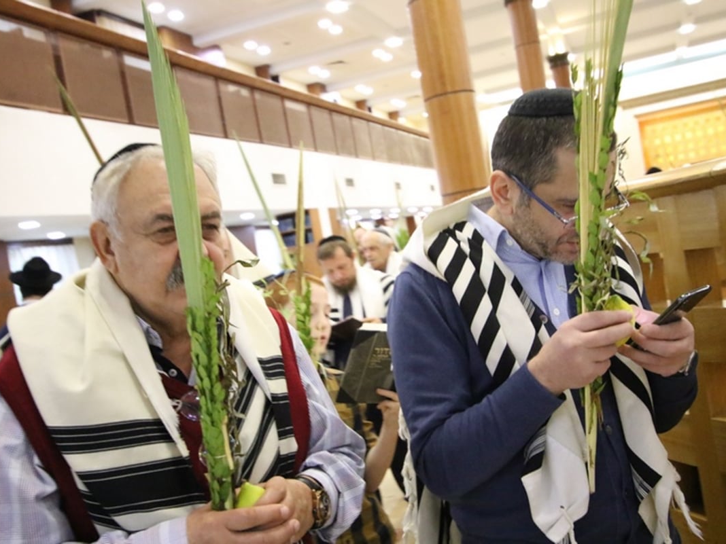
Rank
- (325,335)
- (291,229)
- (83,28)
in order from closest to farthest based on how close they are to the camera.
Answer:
(325,335) < (83,28) < (291,229)

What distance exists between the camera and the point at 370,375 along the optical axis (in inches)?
61.3

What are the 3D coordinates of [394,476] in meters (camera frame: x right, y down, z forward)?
(0.18, 1.14, 3.21)

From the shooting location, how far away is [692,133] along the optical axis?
1516cm

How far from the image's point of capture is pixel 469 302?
1149mm

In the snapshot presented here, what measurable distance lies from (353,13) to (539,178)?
1070cm

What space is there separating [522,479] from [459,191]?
2.84 m

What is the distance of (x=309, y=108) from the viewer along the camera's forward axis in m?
11.7

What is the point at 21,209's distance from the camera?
5970 millimetres

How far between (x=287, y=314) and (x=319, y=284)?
43cm

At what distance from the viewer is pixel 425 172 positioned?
17.9 m

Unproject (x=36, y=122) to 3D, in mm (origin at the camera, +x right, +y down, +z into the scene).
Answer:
(-3486, -1596, 6181)

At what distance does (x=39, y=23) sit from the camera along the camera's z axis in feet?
20.6

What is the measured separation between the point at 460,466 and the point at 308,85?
15577 millimetres

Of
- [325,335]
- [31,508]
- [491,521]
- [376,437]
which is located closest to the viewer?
[31,508]

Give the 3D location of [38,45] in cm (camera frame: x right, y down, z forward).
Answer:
(-351, -245, 625)

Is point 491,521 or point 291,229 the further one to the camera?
point 291,229

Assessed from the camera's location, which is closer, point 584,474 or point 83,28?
point 584,474

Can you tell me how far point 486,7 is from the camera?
1136 cm

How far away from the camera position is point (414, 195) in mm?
16774

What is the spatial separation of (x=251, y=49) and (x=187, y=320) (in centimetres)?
1280

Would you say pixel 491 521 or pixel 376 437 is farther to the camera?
pixel 376 437

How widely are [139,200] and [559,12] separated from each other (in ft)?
42.7
